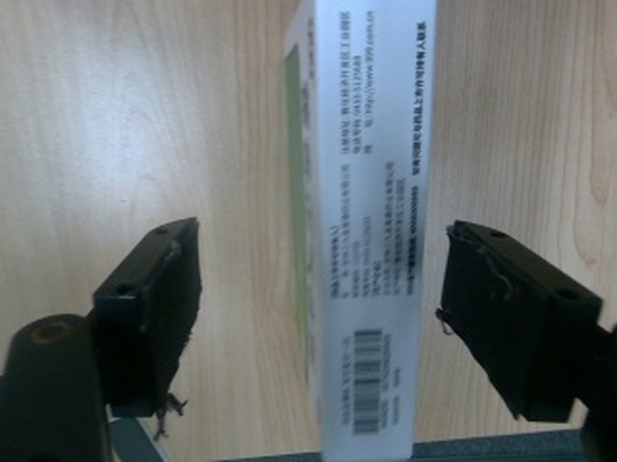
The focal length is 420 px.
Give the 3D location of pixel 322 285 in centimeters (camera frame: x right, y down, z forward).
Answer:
(0.4, 1.5, 11.6)

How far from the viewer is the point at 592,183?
0.220 m

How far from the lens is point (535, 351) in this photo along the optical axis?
74 mm

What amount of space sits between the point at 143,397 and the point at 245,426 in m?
0.188

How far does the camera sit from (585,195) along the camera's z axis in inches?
8.74

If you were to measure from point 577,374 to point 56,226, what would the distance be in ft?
0.678

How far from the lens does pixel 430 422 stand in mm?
255

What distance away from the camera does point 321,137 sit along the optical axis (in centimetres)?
10.5

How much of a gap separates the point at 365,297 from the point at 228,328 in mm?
122

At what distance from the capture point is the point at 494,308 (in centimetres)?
8.5

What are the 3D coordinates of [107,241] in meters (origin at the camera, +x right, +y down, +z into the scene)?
(-0.099, 0.005, 0.198)

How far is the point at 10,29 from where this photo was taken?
0.167 metres

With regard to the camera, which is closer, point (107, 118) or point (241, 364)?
point (107, 118)

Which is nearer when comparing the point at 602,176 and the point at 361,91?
the point at 361,91

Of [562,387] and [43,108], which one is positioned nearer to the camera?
[562,387]

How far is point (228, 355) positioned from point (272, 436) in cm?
6.1

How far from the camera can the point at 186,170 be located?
7.60 inches
